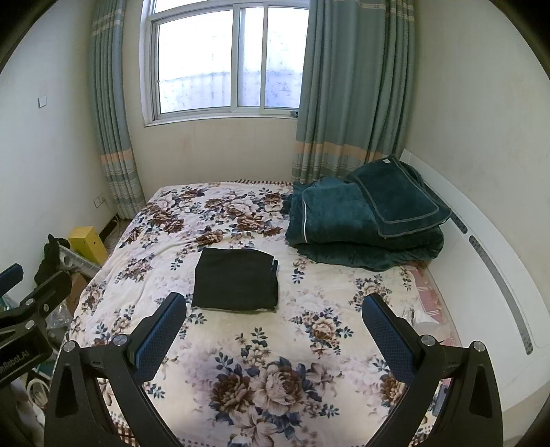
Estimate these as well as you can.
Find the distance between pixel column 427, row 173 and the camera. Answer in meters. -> Somewhere near 1.070 m.
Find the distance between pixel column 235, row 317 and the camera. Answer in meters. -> Somewhere near 0.849 m.
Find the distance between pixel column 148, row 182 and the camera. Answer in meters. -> Somewhere near 1.830 m.
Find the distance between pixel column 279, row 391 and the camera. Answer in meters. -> Somewhere near 0.623 m.
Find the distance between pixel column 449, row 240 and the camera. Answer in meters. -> Somewhere near 0.851 m.
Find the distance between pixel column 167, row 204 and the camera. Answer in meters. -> Somewhere near 1.394 m.
